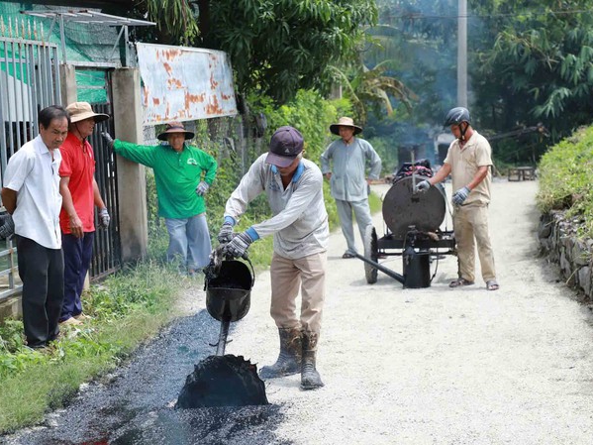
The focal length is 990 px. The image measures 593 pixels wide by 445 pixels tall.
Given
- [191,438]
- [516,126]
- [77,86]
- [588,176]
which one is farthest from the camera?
[516,126]

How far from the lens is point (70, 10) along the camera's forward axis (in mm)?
11288

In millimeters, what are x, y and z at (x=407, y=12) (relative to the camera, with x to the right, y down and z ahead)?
(3959, -7493, 35436)

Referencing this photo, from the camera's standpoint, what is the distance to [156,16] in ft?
44.3

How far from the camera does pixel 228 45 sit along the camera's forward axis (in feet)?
50.3

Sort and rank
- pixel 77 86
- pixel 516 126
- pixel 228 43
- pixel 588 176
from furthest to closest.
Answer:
pixel 516 126, pixel 228 43, pixel 588 176, pixel 77 86

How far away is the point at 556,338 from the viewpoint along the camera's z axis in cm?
846

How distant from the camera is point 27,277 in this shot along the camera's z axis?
773 centimetres

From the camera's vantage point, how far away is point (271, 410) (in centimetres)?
662

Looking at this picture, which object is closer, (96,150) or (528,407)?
(528,407)

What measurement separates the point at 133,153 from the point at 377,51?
83.4 ft

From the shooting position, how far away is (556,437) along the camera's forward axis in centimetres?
585

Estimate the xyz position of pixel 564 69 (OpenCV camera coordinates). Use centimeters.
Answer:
(873, -496, 3227)

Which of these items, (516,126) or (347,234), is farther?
(516,126)

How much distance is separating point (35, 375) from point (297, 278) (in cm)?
205

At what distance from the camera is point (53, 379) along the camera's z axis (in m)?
7.04

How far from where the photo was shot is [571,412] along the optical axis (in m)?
6.32

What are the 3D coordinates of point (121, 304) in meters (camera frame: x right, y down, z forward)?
(-1.70, 0.80, 9.63)

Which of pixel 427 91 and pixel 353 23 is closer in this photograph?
pixel 353 23

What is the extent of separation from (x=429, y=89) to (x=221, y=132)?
22791mm

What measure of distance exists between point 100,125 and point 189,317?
2.47 m

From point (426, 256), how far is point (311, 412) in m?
4.82

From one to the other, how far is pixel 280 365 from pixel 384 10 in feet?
95.7
